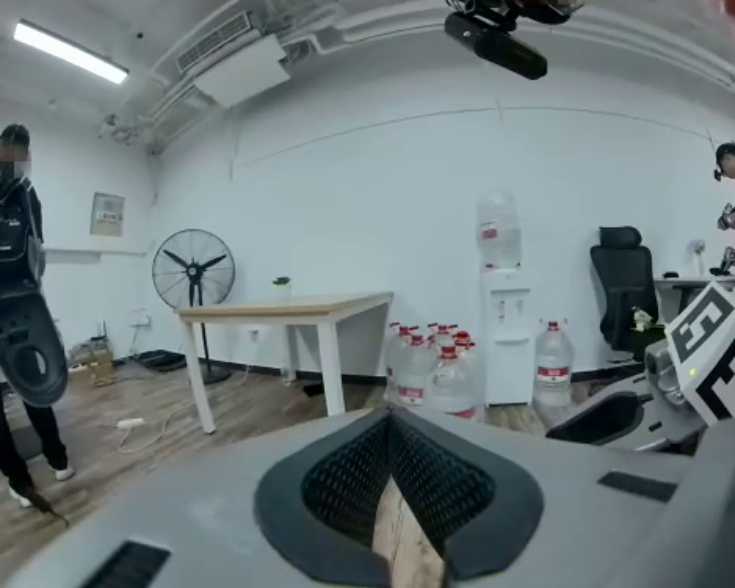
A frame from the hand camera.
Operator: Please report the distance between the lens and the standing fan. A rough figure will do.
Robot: 6 feet.
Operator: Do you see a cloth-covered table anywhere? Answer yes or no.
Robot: No
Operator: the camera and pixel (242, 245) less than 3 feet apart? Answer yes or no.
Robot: No
